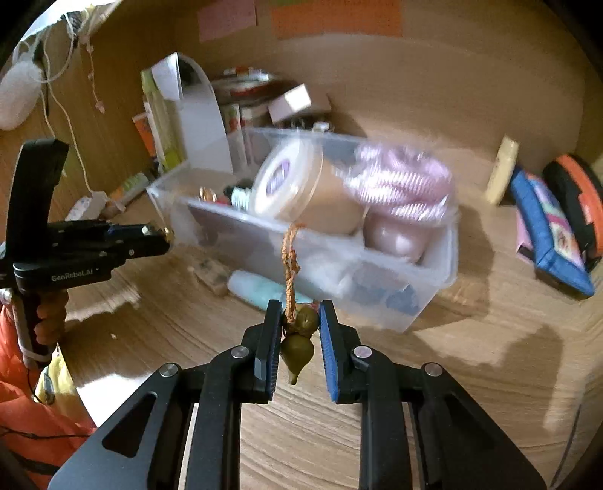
The range from the camera to the white-lidded tub located at (286, 181) is 14.2 centimeters.
Measured from the camera, pixel (227, 171) is 27.6 centimeters away.
Measured from the camera, pixel (286, 340) is 10.2 centimeters away.
